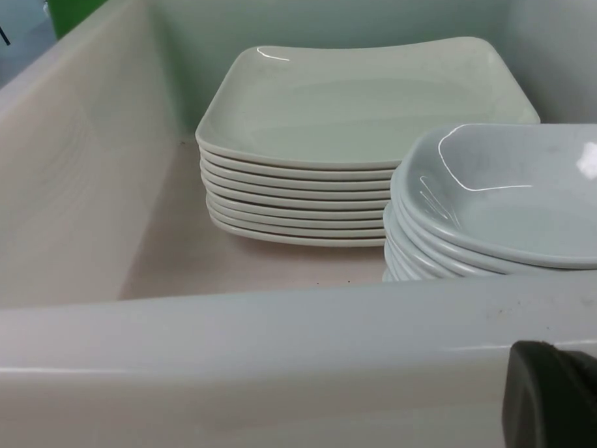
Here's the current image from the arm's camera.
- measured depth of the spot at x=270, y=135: 451 mm.
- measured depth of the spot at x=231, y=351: 148 mm.
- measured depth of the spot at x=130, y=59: 459 mm.
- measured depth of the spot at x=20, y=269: 283 mm.
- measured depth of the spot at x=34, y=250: 296 mm.
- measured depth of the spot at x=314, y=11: 564 mm.
